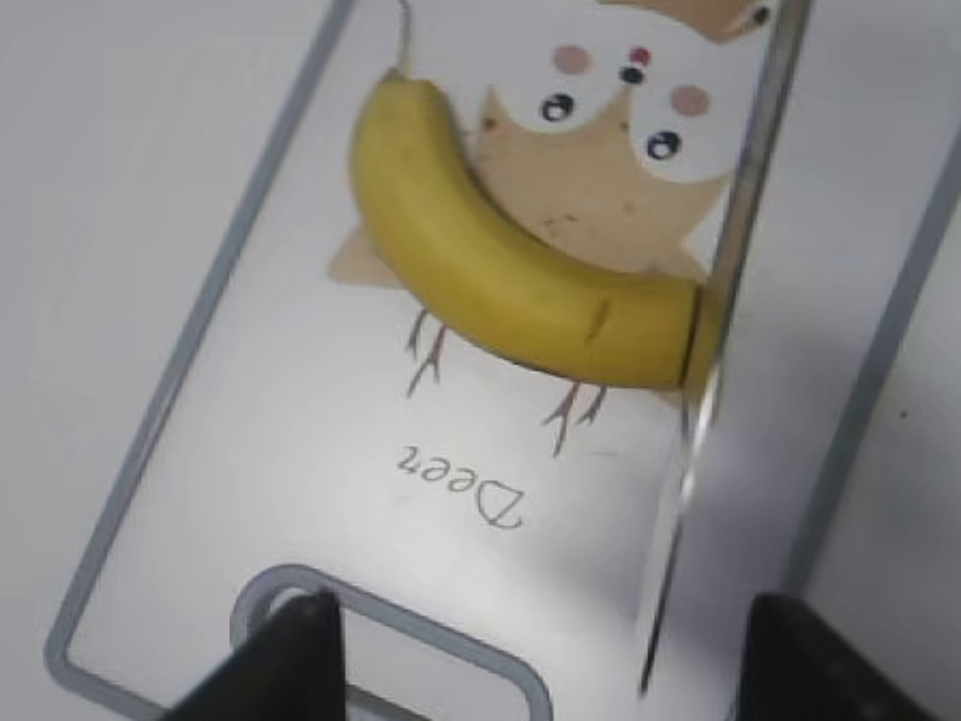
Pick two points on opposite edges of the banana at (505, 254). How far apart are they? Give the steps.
Actual span ≈ 12.9 cm
Edges: (354, 138), (676, 386)
Span in pixels = √((676 - 354)² + (386 - 138)²) = 406 px
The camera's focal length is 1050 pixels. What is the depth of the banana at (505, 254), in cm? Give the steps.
Distance from the camera = focal length × actual span / span in pixels = 1050 × 12.9 / 406 = 33.4 cm
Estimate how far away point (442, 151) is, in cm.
33.2
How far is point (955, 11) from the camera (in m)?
0.35
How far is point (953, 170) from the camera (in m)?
0.34
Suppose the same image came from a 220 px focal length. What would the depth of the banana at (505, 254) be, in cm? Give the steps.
Distance from the camera = focal length × actual span / span in pixels = 220 × 12.9 / 406 = 7.0 cm
